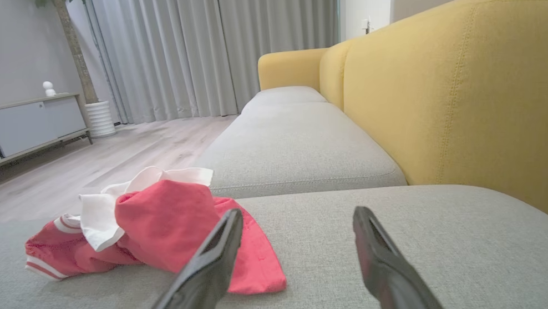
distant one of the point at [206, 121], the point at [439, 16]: the point at [206, 121]
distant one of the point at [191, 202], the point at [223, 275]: the point at [191, 202]
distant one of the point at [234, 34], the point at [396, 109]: the point at [234, 34]
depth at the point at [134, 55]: 144.3 inches
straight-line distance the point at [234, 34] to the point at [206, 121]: 42.6 inches
